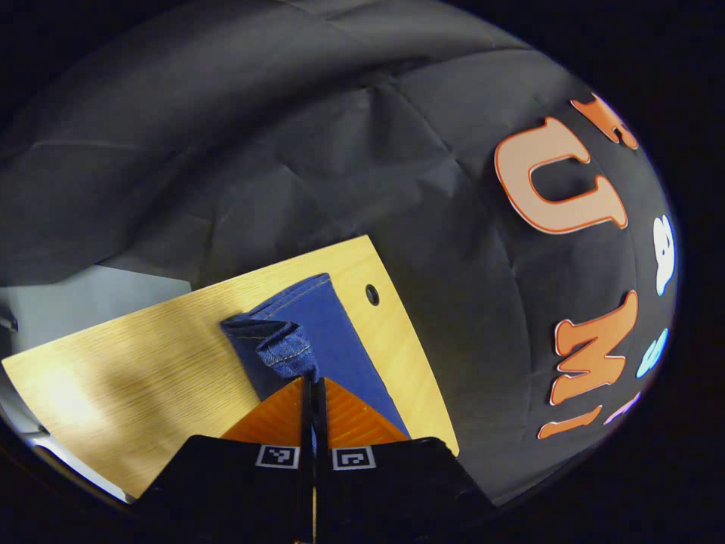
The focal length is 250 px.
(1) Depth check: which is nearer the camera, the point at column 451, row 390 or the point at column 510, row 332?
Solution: The point at column 510, row 332.
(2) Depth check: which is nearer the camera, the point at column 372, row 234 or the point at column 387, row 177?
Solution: The point at column 387, row 177.
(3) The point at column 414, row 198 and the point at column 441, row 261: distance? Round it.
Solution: Around 8 inches.
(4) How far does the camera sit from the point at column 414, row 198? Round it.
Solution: Around 23 inches.
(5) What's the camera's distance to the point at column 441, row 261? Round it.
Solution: Around 24 inches.
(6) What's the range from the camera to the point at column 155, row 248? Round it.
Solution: Around 24 inches.
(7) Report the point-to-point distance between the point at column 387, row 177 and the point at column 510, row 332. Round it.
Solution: Around 22 inches.
